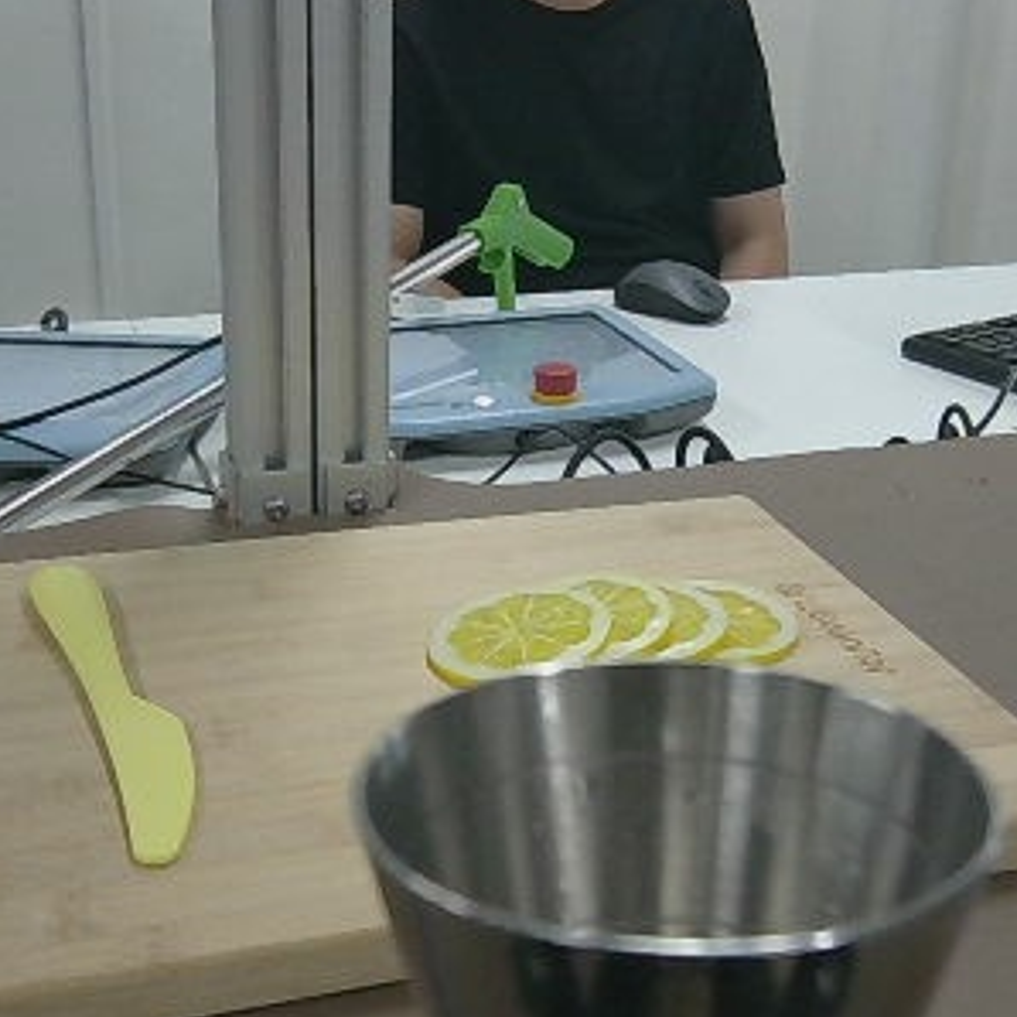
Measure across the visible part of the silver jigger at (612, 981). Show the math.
True size ~ 3.6 cm
Edges: (414, 981), (933, 981)
Size in pixels = 933 - 414 = 519 px
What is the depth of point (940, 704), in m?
0.488
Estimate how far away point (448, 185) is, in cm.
169.3
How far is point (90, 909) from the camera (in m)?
0.375
